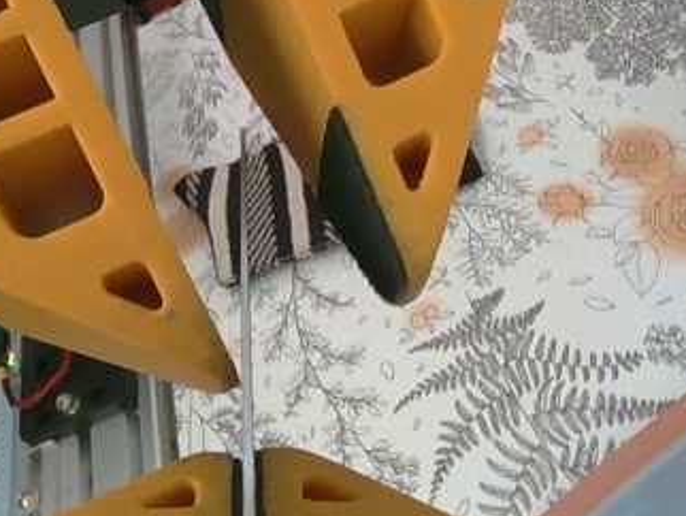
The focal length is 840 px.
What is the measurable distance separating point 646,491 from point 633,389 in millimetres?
41

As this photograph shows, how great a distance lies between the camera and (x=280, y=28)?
10.3cm

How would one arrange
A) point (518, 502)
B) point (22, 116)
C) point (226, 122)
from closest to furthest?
point (22, 116), point (518, 502), point (226, 122)

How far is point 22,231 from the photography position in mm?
94

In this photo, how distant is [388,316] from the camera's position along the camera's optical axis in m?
0.397

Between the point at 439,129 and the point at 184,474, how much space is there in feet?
0.156

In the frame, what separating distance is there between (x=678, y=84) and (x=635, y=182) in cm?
5.8

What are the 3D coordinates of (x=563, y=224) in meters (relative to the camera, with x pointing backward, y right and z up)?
(-0.386, 0.097, 0.015)

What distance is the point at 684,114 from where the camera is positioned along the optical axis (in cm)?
39.3

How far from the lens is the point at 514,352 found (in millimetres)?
362

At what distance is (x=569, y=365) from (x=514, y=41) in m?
0.195

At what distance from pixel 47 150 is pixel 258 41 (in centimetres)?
3.9

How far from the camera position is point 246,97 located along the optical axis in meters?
0.535

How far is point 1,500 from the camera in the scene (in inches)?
16.86

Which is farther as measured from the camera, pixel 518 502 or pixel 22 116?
pixel 518 502

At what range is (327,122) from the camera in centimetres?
10.0

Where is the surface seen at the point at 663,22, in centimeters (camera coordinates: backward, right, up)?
(-42.7, 15.8, 11.7)

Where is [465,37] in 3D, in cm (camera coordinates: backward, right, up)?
(-9.9, 1.4, 2.6)

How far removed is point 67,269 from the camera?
3.45 inches

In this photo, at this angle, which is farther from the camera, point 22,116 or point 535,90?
point 535,90

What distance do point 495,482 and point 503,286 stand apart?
0.087m

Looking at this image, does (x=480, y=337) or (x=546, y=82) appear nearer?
(x=480, y=337)

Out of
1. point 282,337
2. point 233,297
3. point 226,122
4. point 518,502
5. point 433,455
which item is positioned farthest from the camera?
point 226,122
